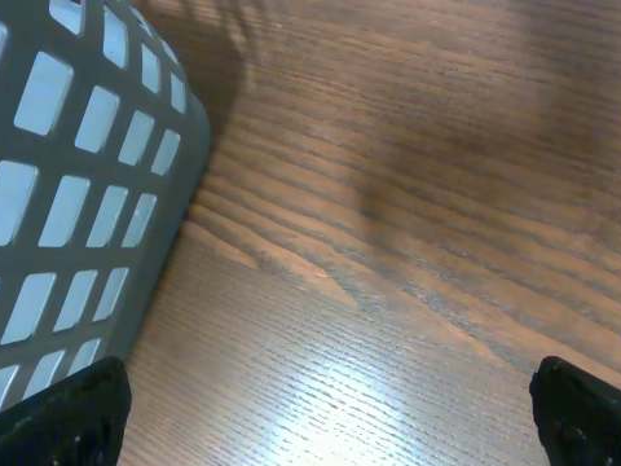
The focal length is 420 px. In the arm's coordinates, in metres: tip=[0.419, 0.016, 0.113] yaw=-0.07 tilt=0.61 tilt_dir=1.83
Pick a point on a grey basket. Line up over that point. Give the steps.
Grey basket: at (60, 123)
Spot straight below the gripper: (377, 328)
Offset right in the picture ≈ -0.086 m
Offset up in the picture ≈ 0.070 m
Picture right, in the arm's axes = (cos(yaw), sin(yaw)) = (cos(-0.07), sin(-0.07)) = (0.998, -0.070)
Picture up, in the arm's axes = (-sin(yaw), cos(yaw)) = (0.070, 0.998)
Move = offset right × picture right + offset up × picture up = -0.086 × (0.998, -0.070) + 0.070 × (0.070, 0.998) = (-0.081, 0.076) m
Goal = tip + move = (0.419, 0.016) + (-0.081, 0.076) = (0.338, 0.092) m
Length of the move = √((-0.081)² + 0.076²) = 0.111 m
Lined up before the move (within 0.02 m)? 0.111 ≥ 0.02, so no
